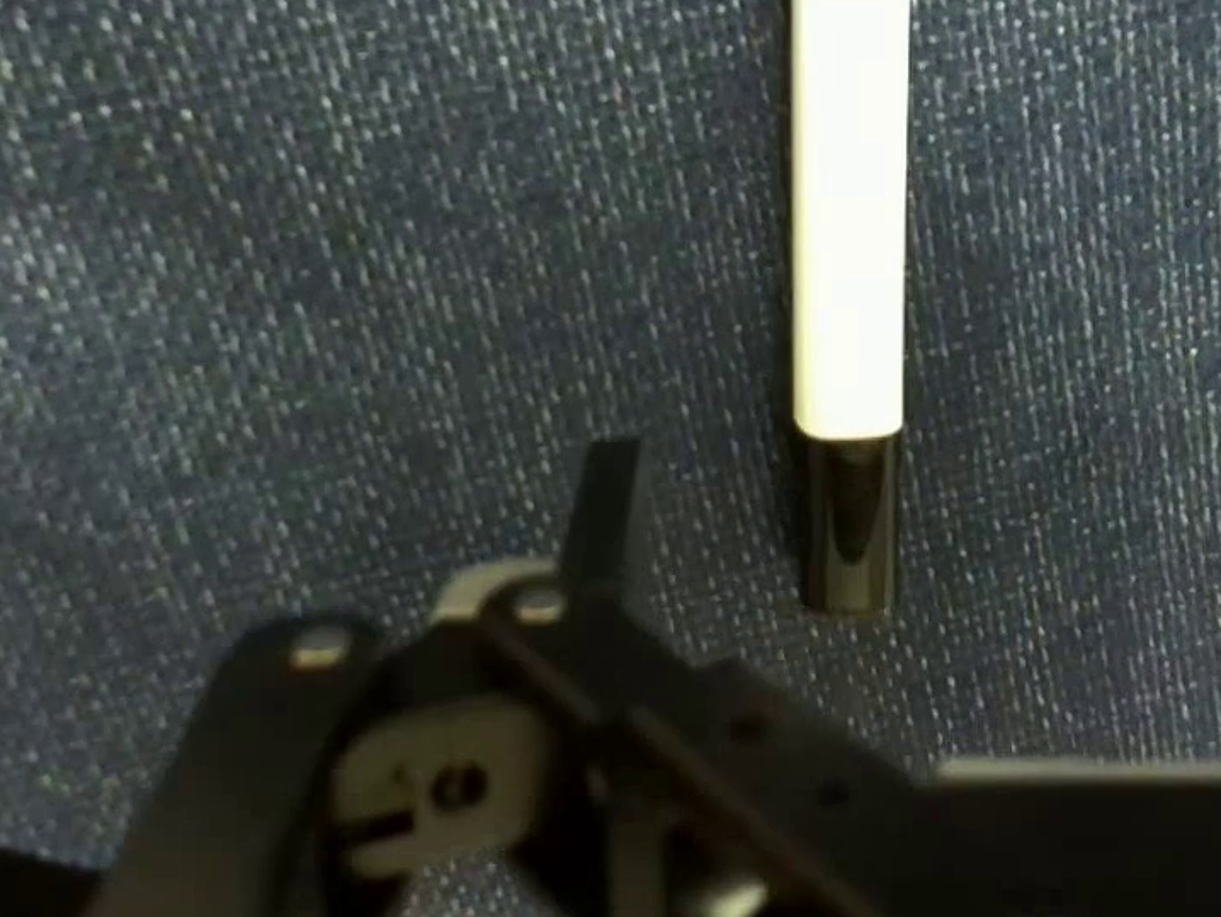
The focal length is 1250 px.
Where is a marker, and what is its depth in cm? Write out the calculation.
Location: (851, 111)
Edge pixels: (788, 173), (907, 175)
Apparent size = √((907 − 788)² + (175 − 173)²) = 119 px
Real size ≈ 1.9 cm
Distance from the camera = focal length × real size ÷ apparent size = 1250 × 1.9 ÷ 119 = 20.0 cm
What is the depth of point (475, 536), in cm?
22.3
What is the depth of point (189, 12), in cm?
18.8
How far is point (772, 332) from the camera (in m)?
0.216
